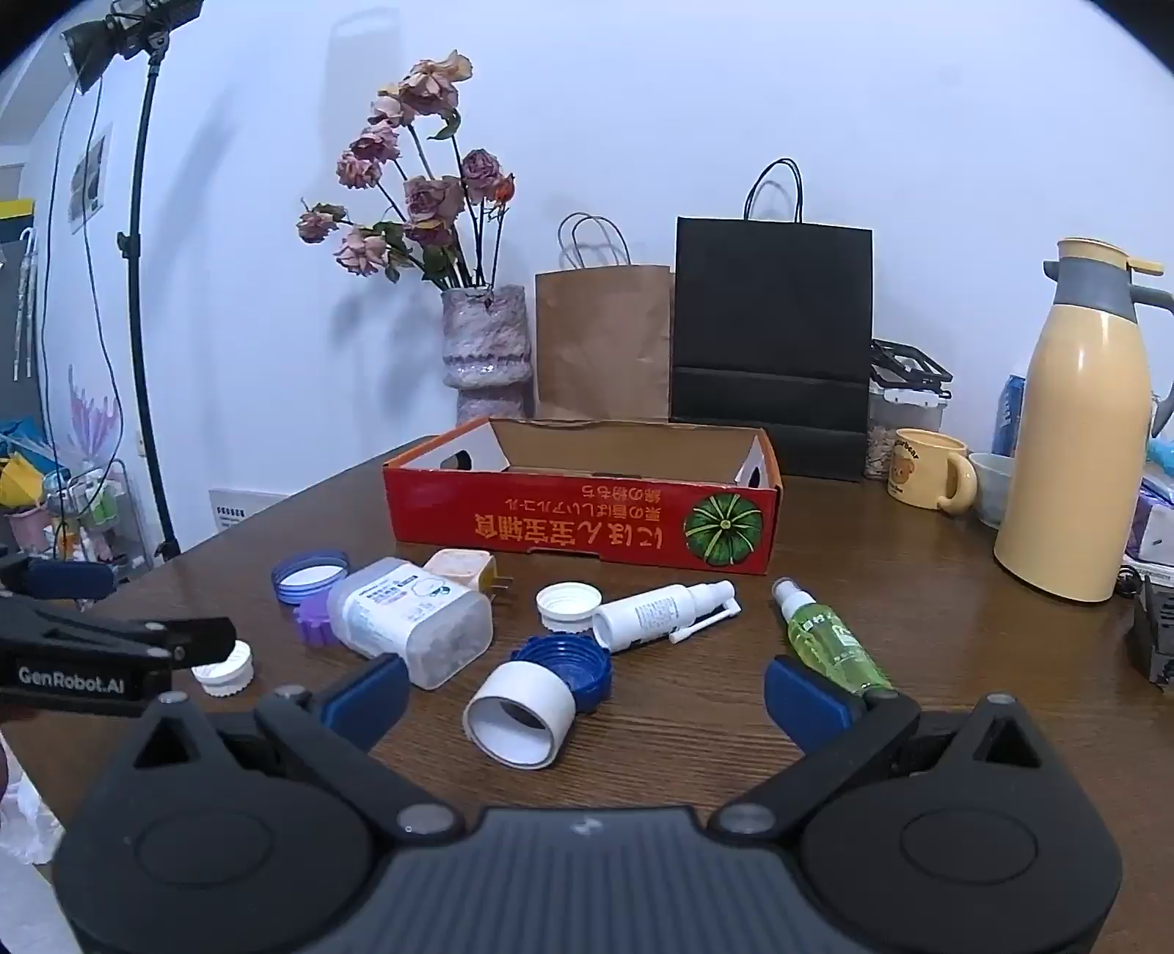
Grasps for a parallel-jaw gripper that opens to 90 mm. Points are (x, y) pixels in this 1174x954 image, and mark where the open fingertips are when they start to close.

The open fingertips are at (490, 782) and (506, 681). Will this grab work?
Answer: Yes

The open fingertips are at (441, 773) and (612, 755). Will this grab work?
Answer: No

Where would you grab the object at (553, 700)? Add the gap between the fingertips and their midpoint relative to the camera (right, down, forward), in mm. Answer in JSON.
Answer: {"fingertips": [[453, 699], [598, 757]], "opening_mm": 81, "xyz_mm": [-32, 91, 240]}

